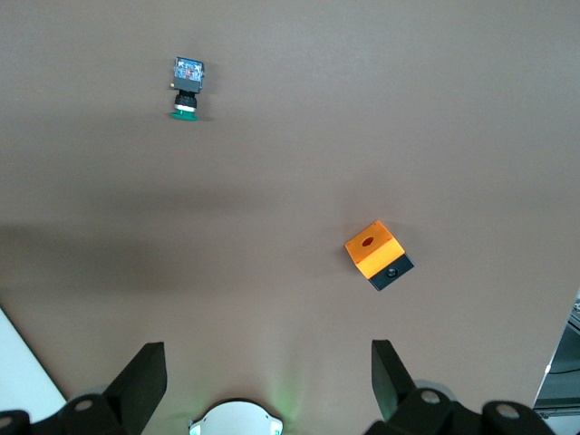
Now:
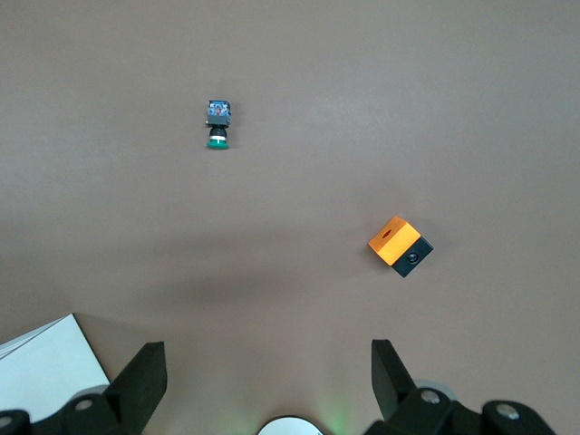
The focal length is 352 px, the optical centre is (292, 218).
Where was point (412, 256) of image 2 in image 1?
[391, 271]
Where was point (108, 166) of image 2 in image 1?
[35, 120]
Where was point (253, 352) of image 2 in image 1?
[206, 340]
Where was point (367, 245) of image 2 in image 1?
[343, 246]
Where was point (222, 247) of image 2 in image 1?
[181, 234]
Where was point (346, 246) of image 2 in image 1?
[320, 246]
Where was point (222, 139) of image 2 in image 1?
[190, 110]
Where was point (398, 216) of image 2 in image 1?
[380, 220]
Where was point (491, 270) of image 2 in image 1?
[459, 281]
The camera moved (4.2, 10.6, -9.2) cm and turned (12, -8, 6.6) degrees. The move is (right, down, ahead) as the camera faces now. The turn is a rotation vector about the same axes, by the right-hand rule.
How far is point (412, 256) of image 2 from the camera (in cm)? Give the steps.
Same point in image 1: (391, 271)
Lens distortion: small
Corrected for the turn = (391, 271) rotated by (-12, 8, -6.6) degrees = (465, 339)
Disparity in y = 339 - 256 = 83 px
Pixels from centre = 339 - 218 = 121 px
Depth = (focal length · move down - pixels from centre · move ahead) / disparity = (352 · 10.6 - 121 · (-9.2)) / 83 = (3731.2 - (-1113.2)) / 83 = 4844.4 / 83 = 58.4 cm
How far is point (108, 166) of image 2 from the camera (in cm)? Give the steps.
Same point in image 1: (35, 120)
Lens distortion: small
Corrected for the turn = (35, 120) rotated by (-12, 8, -6.6) degrees = (105, 225)
Disparity in y = 225 - 166 = 59 px
Pixels from centre = 225 - 218 = 7 px
Depth = (focal length · move down - pixels from centre · move ahead) / disparity = (352 · 10.6 - 7 · (-9.2)) / 59 = (3731.2 - (-64.4)) / 59 = 3795.6 / 59 = 64.3 cm
